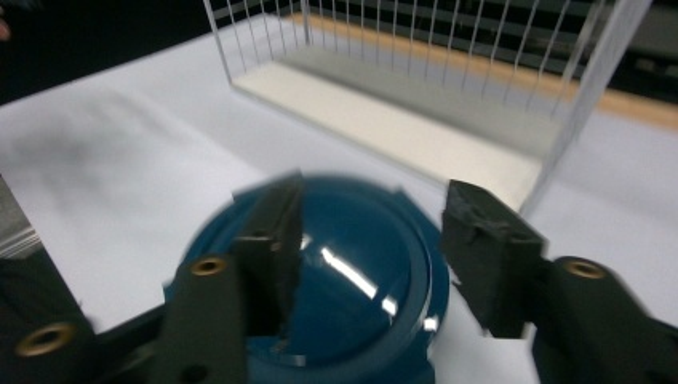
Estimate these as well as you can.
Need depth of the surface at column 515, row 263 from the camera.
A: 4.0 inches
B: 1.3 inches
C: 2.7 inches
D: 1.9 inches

C

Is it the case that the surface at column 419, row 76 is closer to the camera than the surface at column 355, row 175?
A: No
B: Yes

A

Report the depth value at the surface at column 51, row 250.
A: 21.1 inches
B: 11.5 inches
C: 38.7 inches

B

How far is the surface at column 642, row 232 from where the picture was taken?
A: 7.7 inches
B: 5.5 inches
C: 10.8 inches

C

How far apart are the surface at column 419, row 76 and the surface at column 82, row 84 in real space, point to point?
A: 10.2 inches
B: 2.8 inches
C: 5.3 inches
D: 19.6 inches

D

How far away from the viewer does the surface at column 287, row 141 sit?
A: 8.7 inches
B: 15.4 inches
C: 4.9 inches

B

